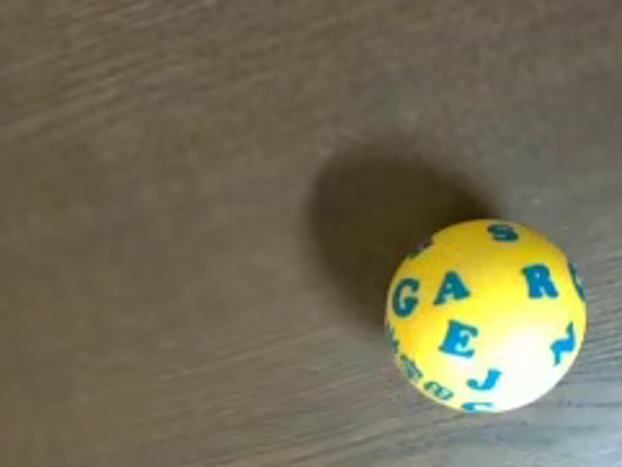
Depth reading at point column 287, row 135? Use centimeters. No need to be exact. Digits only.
32
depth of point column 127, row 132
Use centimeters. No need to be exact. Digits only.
32
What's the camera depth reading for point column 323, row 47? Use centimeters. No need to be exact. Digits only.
32
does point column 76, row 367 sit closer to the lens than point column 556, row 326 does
No
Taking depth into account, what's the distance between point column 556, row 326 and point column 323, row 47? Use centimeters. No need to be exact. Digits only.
13
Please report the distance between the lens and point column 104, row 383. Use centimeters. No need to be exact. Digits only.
33
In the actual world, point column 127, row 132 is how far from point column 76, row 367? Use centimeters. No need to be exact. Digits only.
10
